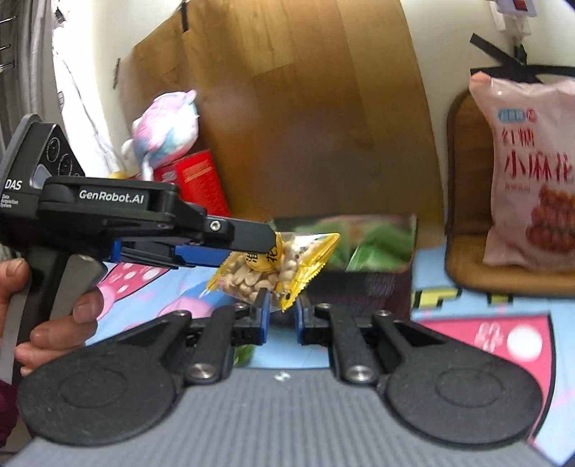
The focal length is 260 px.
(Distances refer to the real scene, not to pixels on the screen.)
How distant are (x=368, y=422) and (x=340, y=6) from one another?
1.362 ft

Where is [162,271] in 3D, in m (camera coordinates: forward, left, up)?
(0.492, 0.234, -0.081)

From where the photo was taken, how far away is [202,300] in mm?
369

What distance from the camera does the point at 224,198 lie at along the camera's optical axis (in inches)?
21.70

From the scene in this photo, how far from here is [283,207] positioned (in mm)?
499

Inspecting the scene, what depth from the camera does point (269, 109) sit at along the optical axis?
0.406m

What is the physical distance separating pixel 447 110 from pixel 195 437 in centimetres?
40.7

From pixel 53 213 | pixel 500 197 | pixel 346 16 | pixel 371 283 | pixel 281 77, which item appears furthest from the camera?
pixel 281 77

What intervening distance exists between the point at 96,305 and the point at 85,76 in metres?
0.913

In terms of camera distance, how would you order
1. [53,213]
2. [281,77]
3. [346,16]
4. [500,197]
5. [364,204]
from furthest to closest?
[364,204] → [281,77] → [346,16] → [500,197] → [53,213]

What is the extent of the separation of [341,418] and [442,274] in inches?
12.31

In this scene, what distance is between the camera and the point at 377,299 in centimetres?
20.7

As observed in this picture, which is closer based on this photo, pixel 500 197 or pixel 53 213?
pixel 53 213

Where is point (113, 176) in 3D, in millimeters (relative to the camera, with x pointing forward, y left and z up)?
(555, 411, 133)

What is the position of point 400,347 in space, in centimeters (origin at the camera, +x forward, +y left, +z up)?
(6.5, -3.4, -3.3)

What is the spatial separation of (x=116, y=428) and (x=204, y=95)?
53.8 centimetres

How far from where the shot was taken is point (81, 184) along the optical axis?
0.290ft

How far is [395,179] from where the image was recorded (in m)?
0.368

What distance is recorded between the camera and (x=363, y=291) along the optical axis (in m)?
0.211

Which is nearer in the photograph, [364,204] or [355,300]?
[355,300]

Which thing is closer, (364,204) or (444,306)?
(444,306)

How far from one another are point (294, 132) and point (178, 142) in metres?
0.215

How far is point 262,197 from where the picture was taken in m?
0.512
